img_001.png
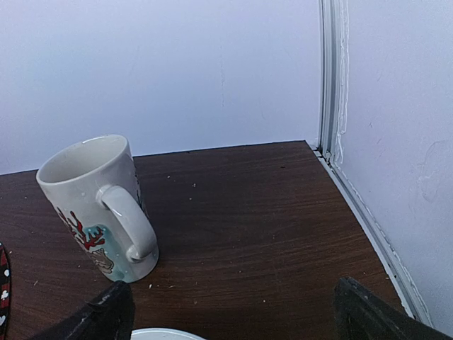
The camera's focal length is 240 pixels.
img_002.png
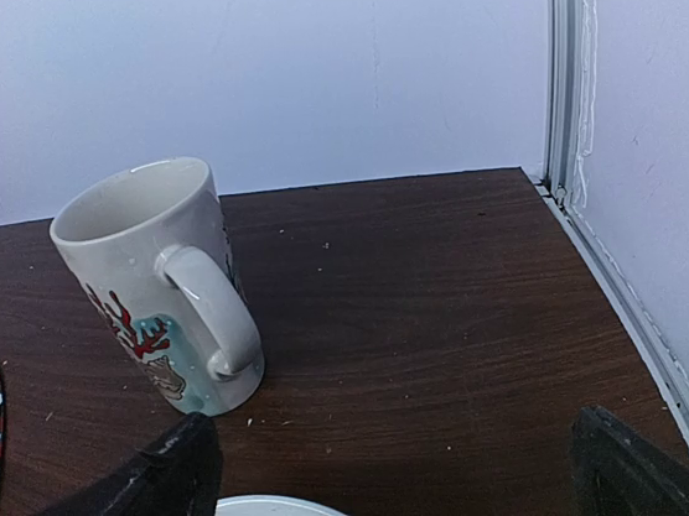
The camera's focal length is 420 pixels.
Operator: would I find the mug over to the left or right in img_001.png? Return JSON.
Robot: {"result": "left"}
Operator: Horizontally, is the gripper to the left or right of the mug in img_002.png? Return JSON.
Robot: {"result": "right"}
